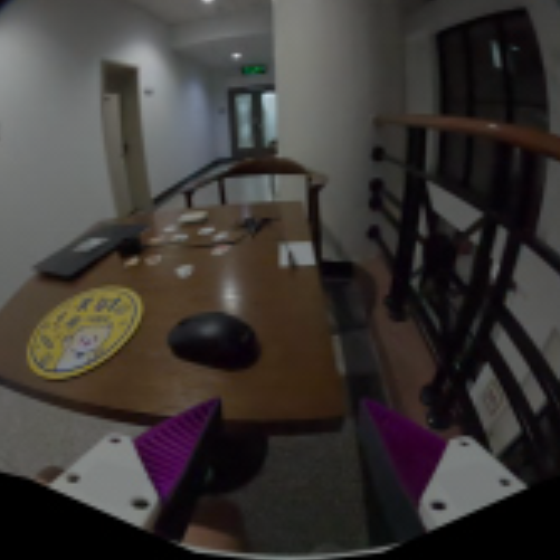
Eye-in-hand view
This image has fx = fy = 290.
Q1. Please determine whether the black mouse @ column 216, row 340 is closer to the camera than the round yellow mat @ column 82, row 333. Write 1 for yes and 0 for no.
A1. 1

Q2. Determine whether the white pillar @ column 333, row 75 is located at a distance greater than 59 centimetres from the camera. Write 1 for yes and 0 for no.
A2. 1

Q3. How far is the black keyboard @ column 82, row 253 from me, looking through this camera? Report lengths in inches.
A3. 23.9 inches.

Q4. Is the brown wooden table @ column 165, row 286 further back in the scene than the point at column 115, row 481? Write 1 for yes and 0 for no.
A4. 1

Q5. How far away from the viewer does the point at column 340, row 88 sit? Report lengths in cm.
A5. 131.1 centimetres.

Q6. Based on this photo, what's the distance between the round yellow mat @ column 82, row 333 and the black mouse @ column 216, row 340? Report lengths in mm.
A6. 234 millimetres.

